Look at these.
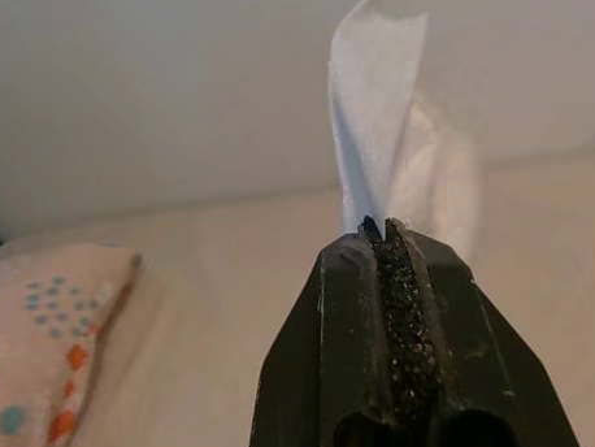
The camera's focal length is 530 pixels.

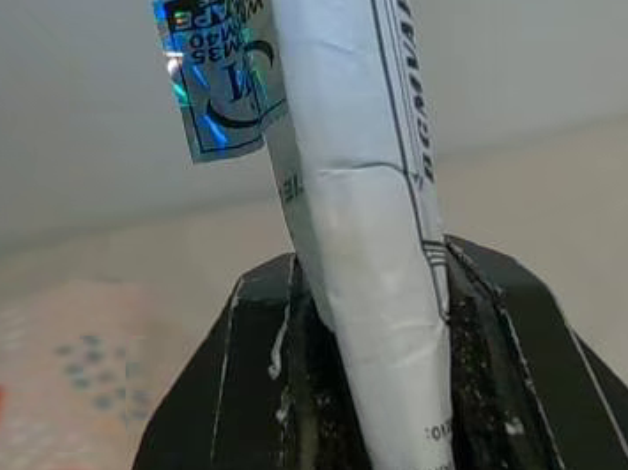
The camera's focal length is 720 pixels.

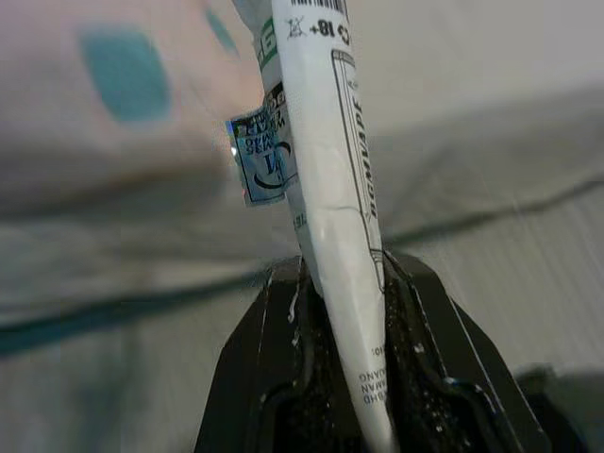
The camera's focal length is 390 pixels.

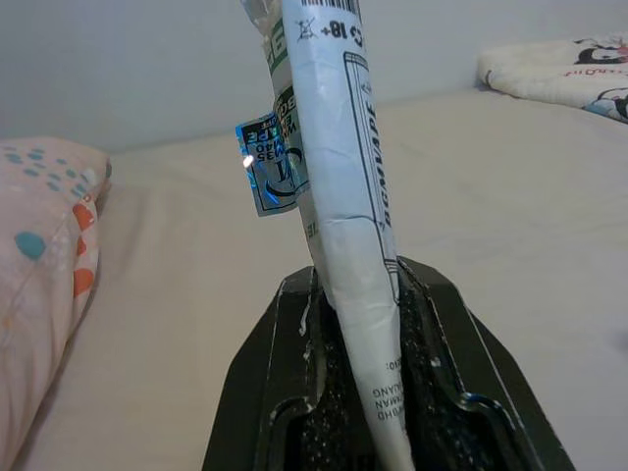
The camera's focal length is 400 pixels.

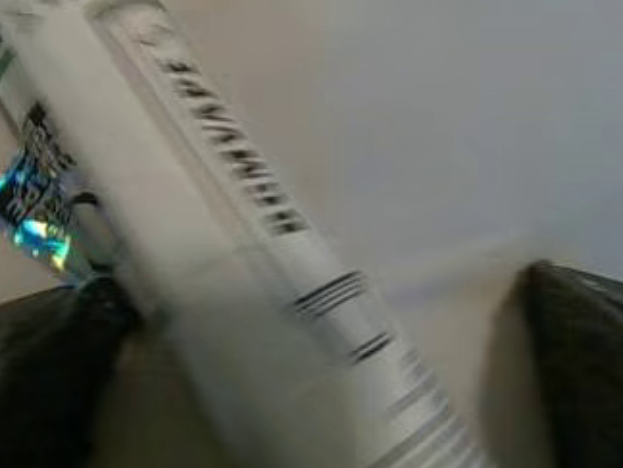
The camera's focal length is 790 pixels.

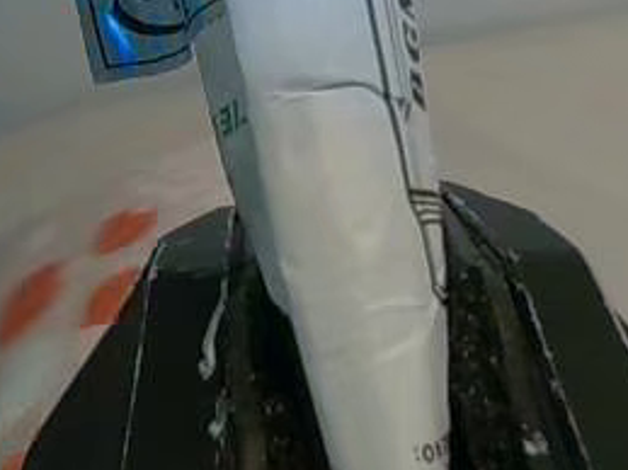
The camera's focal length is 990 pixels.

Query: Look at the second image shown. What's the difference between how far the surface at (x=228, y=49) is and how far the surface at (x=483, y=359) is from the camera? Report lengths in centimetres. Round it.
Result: ~4cm
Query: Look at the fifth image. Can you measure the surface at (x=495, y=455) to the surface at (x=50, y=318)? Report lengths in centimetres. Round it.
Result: ~5cm
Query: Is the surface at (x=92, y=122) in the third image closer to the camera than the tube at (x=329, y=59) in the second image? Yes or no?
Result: No
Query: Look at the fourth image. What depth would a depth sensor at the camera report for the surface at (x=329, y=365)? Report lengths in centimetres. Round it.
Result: ~6cm
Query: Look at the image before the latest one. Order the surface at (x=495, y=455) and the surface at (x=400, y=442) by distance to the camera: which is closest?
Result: The surface at (x=400, y=442)
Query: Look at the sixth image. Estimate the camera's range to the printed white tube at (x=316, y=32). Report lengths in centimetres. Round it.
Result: ~6cm
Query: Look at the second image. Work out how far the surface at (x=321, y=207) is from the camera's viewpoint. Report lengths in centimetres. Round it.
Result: ~6cm
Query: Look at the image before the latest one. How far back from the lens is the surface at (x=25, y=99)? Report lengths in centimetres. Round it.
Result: ~9cm
